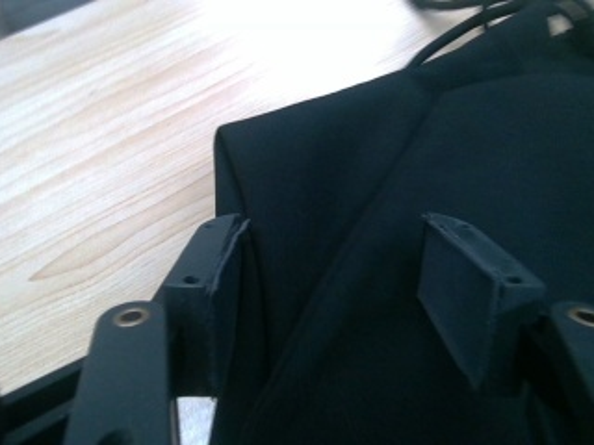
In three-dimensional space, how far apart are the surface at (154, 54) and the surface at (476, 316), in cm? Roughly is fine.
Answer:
22 cm
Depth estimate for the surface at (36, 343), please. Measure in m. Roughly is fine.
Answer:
0.14 m
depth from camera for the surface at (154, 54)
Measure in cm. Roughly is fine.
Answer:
23 cm
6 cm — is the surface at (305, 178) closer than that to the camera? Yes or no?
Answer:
no
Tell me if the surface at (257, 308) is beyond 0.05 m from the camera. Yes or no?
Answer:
yes
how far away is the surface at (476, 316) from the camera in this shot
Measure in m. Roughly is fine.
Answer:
0.08 m
